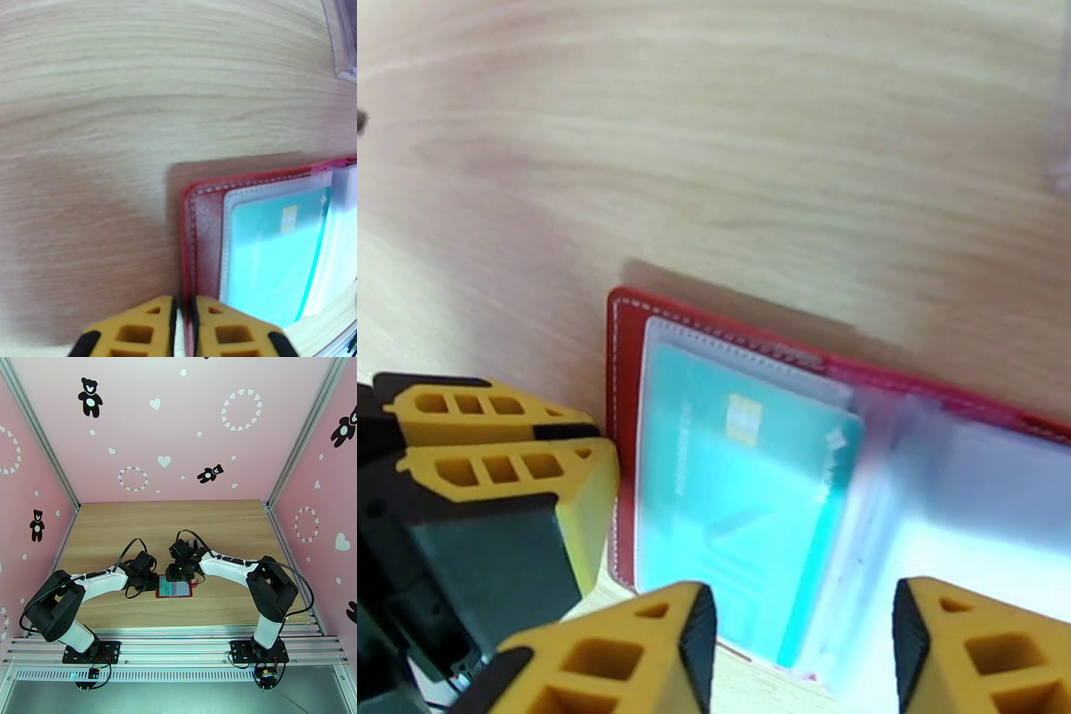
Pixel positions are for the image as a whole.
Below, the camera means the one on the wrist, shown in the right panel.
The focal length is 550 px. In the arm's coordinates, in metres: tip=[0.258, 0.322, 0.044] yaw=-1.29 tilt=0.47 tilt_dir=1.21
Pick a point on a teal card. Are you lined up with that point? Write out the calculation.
Teal card: pixel (740, 497)
Spot straight below the gripper: (858, 525)
Gap right in the image ≈ -0.030 m
Gap up in the image ≈ 0.002 m
Image right, in the arm's axes = (cos(yaw), sin(yaw)) = (cos(-1.29), sin(-1.29)) = (0.277, -0.961)
Image up, in the arm's axes = (-sin(yaw), cos(yaw)) = (0.961, 0.277)
Move = gap right * image right + gap up * image up = -0.030 * (0.277, -0.961) + 0.002 * (0.961, 0.277) = (-0.006, 0.029) m
Goal = tip + move = (0.258, 0.322) + (-0.006, 0.029) = (0.252, 0.351) m
Distance to move = sqrt((-0.006)^2 + 0.029^2) = 0.030 m
Lined up (within 0.02 m)? 0.030 >= 0.02, so no
